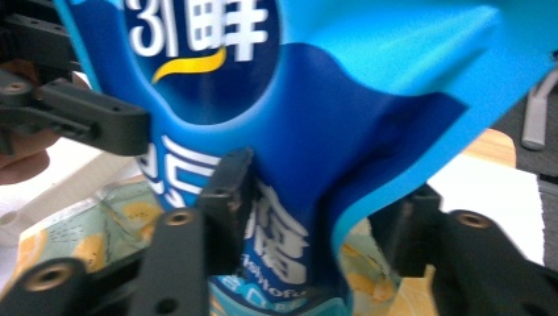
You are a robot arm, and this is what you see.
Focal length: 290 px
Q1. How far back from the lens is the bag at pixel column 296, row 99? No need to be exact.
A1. 81 mm

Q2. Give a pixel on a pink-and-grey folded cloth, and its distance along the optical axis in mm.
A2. I can't tell, because I don't see any pink-and-grey folded cloth.

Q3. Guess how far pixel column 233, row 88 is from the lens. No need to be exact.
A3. 95 mm

